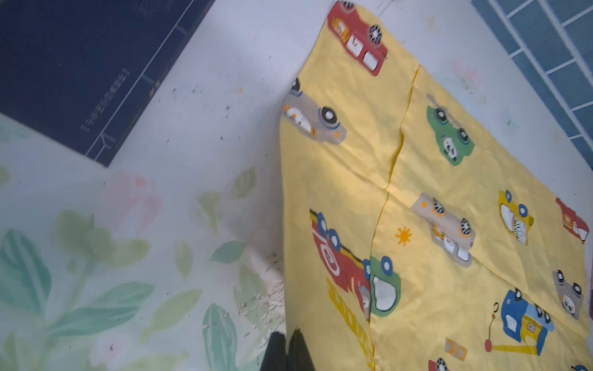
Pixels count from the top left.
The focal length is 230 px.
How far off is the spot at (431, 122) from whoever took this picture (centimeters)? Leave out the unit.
30

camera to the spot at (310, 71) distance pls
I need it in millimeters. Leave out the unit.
237

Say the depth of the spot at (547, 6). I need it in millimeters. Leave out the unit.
391

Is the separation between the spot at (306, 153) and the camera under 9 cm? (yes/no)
No

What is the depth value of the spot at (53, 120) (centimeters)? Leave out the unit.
14

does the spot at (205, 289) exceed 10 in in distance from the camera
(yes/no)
No

